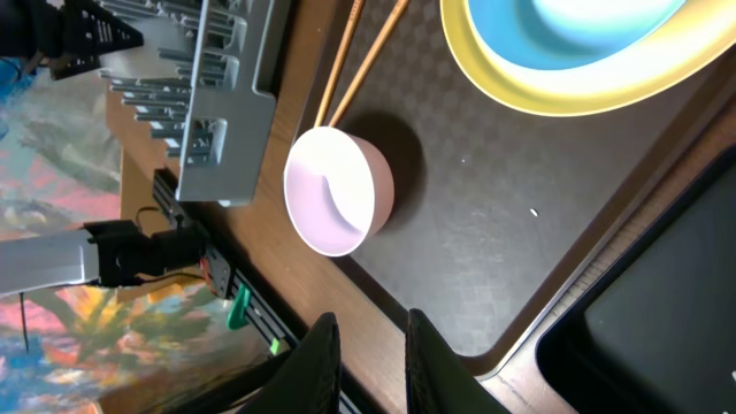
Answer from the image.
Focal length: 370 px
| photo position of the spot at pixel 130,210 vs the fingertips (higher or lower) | higher |
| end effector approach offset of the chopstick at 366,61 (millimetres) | 302 |
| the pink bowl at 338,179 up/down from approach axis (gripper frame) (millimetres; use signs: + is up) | -68 |
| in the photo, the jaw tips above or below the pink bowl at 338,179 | below |
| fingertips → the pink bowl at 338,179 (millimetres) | 306 |
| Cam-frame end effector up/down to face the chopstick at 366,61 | up |
